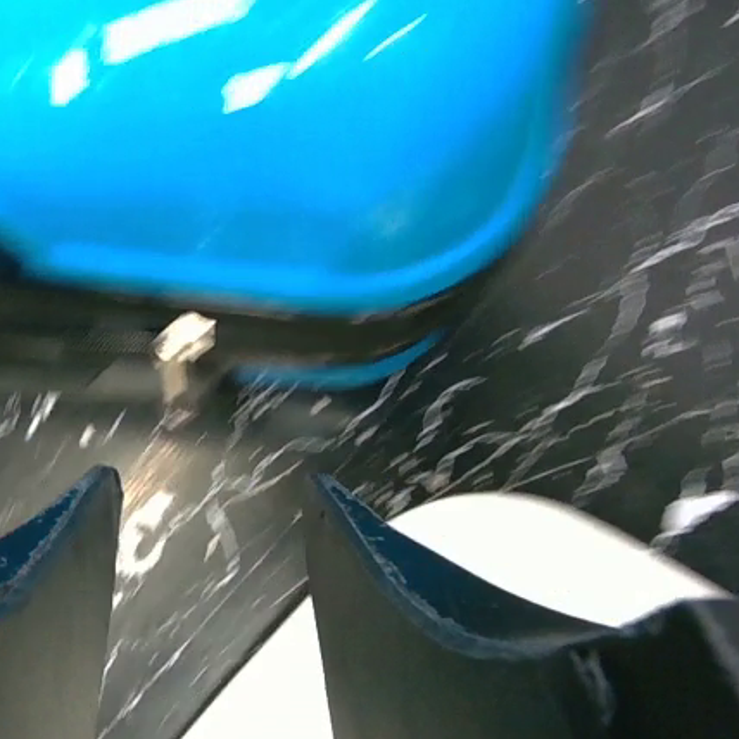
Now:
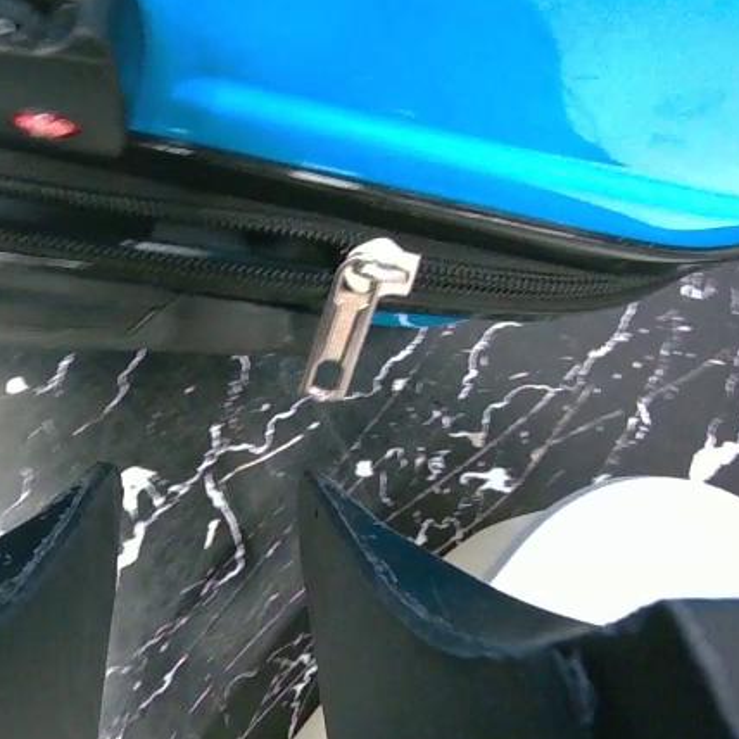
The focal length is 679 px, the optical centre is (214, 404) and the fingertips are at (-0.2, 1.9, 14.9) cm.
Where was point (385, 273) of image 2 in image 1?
[177, 345]
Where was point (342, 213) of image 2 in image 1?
[157, 310]
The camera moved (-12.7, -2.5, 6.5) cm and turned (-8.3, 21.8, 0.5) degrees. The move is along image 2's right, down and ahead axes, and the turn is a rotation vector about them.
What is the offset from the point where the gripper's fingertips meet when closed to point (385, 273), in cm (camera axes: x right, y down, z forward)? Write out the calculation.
In image 1: (177, 345)
Lens distortion: small
With the camera's turn undone = (177, 345) rotated by (8.3, -21.8, -0.5) degrees = (-108, 233)
Disparity in x = -108 - 385 = -493 px
Pixels from centre = -108 - 214 = -322 px
Depth = (focal length * move right - pixels from centre * move ahead) / disparity = (679 * (-12.7) - (-322) * 6.5) / (-493) = (-8623.3 - (-2093)) / (-493) = -6530.3 / (-493) = 13.2 cm
Right of the camera = (x - centre x) * depth / focal length = (385 - 214) * 13.2 / 679 = 3.3 cm
Down from the camera = (y - centre y) * depth / focal length = (273 - 404) * 13.2 / 679 = -2.5 cm
From the fingertips = (right, down, depth) - fingertips = (3.3, -2.5, 13.2) - (-0.2, 1.9, 14.9) = (3.5, -4.4, -1.7) cm
Between the fingers? no
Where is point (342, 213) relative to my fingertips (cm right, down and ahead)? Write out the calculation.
In image 1: (157, 310)
Lens distortion: small
With the camera's turn undone = (157, 310) rotated by (8.3, -21.8, -0.5) degrees = (-135, 190)
Disparity in x = -135 - 342 = -477 px
Pixels from centre = -135 - 214 = -349 px
Depth = (focal length * move right - pixels from centre * move ahead) / disparity = (679 * (-12.7) - (-349) * 6.5) / (-477) = (-8623.3 - (-2268.5)) / (-477) = -6354.8 / (-477) = 13.3 cm
Right of the camera = (x - centre x) * depth / focal length = (342 - 214) * 13.3 / 679 = 2.5 cm
Down from the camera = (y - centre y) * depth / focal length = (213 - 404) * 13.3 / 679 = -3.7 cm
From the fingertips = (right, down, depth) - fingertips = (2.5, -3.7, 13.3) - (-0.2, 1.9, 14.9) = (2.7, -5.6, -1.6) cm
Between the fingers? no
